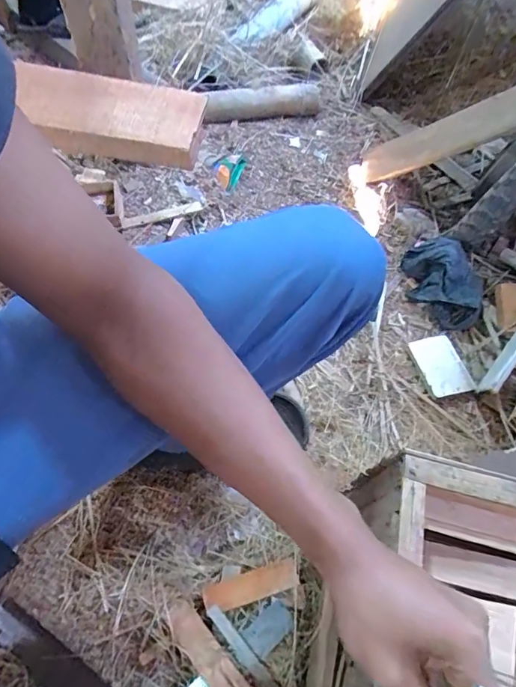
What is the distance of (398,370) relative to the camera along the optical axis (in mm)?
862

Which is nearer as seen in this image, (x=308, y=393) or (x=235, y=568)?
(x=235, y=568)

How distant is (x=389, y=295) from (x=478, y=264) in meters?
0.267

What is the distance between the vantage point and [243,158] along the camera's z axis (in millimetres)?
1118

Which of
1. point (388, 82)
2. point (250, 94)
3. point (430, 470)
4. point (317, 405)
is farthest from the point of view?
point (388, 82)

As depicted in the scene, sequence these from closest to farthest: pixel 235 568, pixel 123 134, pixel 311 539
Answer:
pixel 311 539, pixel 123 134, pixel 235 568

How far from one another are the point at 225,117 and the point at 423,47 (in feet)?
1.888

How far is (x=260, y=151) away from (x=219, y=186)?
8.54 inches

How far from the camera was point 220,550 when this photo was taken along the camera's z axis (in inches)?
26.17

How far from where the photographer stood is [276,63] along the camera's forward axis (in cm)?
127.8

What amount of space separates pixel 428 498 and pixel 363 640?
8.97 inches

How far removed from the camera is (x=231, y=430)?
1.046ft

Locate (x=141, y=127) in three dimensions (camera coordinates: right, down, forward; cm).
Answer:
(-13.4, -24.7, 51.0)

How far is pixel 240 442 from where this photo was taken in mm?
317

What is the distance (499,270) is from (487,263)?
0.100 ft

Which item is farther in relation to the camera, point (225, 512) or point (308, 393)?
point (308, 393)

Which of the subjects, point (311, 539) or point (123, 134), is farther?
point (123, 134)

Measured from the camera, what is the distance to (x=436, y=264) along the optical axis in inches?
37.10

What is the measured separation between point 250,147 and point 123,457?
98.4 cm

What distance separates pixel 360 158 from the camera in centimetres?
116.7

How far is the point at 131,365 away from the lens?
31.9 centimetres

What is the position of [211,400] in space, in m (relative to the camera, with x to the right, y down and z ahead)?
(-0.033, 0.040, 0.320)

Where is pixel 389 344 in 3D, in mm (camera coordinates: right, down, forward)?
(261, 2, 907)
